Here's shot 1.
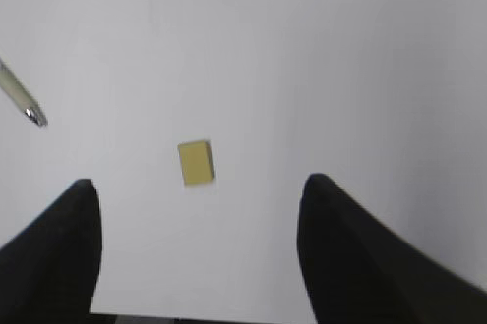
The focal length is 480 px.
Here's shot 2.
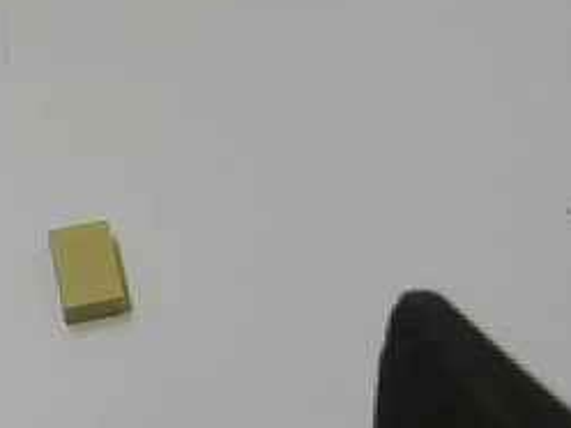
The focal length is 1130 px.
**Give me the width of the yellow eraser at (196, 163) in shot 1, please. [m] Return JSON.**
{"estimate_m": 0.025}

